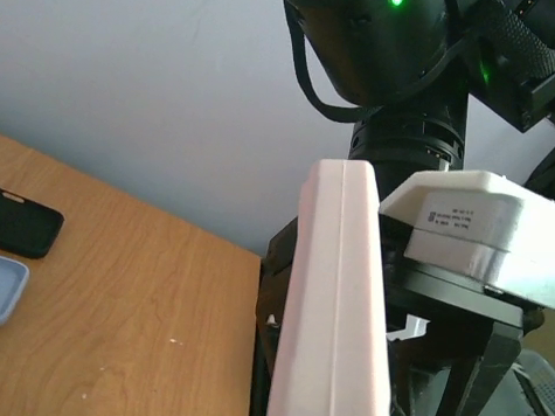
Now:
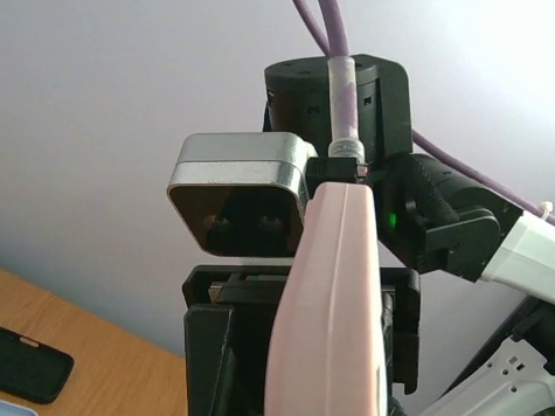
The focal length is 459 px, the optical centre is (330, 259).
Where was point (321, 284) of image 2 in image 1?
moved
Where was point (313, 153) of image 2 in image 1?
moved
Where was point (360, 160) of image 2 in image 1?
moved
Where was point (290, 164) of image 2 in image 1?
moved
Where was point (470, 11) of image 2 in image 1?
out of view
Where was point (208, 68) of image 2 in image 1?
out of view
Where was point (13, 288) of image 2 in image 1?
out of view
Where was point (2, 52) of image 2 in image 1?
out of view
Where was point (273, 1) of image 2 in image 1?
out of view
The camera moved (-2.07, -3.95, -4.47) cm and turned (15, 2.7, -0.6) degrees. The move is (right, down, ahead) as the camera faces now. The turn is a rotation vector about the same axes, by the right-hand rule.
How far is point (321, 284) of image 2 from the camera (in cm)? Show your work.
Same point in image 1: it moved, so can't triangulate
Depth ≈ 7.5 cm
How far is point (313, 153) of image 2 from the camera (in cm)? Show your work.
Same point in image 1: it moved, so can't triangulate
Depth ≈ 16.4 cm
